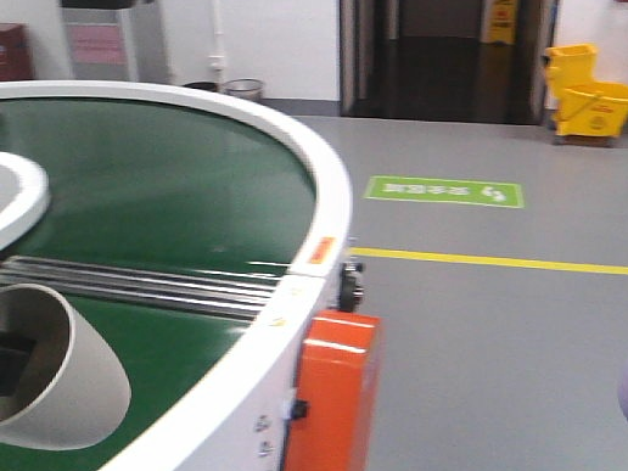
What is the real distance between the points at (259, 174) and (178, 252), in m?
0.327
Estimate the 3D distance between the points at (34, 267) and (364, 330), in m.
0.593
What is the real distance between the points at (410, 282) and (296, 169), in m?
1.087
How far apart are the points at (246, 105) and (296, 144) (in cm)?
25.4
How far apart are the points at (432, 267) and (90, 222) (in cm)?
155.5
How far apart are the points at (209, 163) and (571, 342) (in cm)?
132.0
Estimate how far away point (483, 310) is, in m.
2.116
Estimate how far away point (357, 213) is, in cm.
104.5
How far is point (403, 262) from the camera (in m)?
2.422
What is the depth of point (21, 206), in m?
1.304
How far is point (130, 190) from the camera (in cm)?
121.8
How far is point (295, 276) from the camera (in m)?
0.950
